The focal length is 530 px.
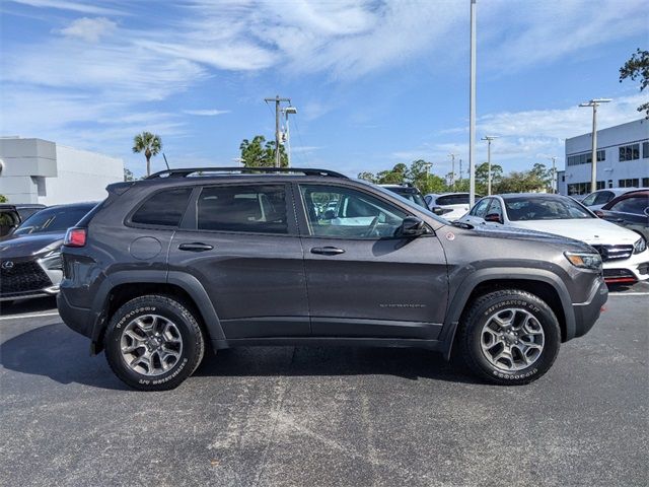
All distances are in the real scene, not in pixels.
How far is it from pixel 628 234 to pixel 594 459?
5652mm

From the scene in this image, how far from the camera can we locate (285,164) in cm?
4831

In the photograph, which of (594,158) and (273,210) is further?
(594,158)

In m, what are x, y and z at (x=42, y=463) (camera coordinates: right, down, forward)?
(-1.76, 1.37, 3.31)

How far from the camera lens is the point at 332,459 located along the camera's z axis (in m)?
3.29

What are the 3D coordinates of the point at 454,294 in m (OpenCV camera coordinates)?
(1.04, 0.41, 4.25)

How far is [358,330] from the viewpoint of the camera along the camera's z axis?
430 centimetres

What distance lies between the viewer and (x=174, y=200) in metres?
4.52

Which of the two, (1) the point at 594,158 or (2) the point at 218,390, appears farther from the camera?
(1) the point at 594,158

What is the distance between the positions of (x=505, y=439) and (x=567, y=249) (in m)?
1.72

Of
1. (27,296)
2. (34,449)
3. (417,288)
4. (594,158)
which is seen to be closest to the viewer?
(34,449)

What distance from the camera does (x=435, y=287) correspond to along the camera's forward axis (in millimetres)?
4246

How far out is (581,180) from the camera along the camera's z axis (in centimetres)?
6519

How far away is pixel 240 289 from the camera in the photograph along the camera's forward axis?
432cm

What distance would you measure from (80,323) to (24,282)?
144 inches

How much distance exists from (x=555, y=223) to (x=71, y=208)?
26.9ft

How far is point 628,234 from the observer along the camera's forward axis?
25.8ft

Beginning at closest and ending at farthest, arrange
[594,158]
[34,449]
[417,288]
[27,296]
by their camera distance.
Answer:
[34,449] → [417,288] → [27,296] → [594,158]

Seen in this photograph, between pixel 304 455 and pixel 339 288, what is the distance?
136 centimetres

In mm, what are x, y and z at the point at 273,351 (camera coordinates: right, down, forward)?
(-525, 1108, 5461)

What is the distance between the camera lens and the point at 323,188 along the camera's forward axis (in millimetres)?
4520

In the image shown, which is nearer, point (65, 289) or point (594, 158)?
point (65, 289)

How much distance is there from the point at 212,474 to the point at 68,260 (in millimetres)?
2376
